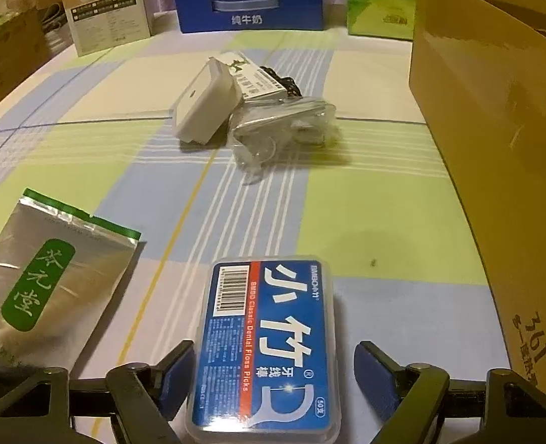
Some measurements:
how far apart the point at (24, 175) and the floss pick box at (263, 348) Going straight from the point at (24, 175) to the floss pick box at (263, 348) covers 31 cm.
What depth would a depth sensor at the camera report for the floss pick box at (263, 348)? The distance from the camera to the floss pick box at (263, 348) is 12 cm.
How far would I have to move to get from the point at (527, 197) to the point at (441, 315) in a straight line? As the crow flies, the point at (527, 197) to the point at (441, 315) is 7 cm.
Can you measure the point at (193, 262) to the point at (454, 233)? In the real scene, the point at (193, 262) and the point at (454, 233) are separated by 16 cm, point to point.
How far from the point at (381, 98) is the point at (513, 178)? Between the point at (513, 178) and the point at (381, 98), the distance is 21 cm.
In terms of distance from the camera, does the point at (381, 98) exceed the point at (513, 178)? yep
